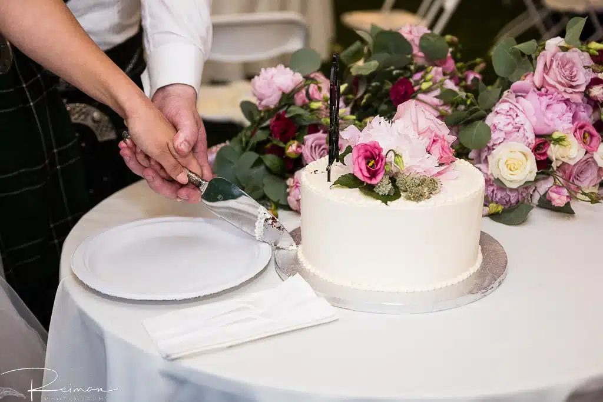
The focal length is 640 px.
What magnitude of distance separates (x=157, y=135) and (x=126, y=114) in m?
0.08

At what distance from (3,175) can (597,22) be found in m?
4.08

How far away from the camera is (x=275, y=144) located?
1406 mm

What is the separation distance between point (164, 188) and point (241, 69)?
3.29m

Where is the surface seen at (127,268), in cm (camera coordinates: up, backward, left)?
(-12, -113, 31)

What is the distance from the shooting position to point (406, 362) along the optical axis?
875mm

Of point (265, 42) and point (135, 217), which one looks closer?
point (135, 217)

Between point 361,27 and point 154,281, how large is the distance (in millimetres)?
3748

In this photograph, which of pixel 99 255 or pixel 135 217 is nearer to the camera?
pixel 99 255

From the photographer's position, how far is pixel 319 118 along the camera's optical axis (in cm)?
139

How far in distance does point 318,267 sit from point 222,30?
2019mm

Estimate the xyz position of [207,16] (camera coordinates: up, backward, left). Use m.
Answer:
(0.47, -1.64, 0.24)

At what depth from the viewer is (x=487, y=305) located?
1014 mm

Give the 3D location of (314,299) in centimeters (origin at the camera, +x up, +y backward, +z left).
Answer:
(-15, -100, -2)

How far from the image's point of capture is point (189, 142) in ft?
4.26

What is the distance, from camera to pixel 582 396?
87 centimetres

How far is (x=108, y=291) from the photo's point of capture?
3.34ft

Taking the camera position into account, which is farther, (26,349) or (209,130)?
(209,130)

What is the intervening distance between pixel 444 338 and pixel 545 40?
854mm

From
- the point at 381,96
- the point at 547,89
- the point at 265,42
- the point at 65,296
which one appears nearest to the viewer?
the point at 65,296

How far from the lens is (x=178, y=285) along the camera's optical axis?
41.7 inches

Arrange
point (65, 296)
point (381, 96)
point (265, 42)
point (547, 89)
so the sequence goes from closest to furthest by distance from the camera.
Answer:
1. point (65, 296)
2. point (547, 89)
3. point (381, 96)
4. point (265, 42)

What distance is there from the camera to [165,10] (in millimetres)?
1594
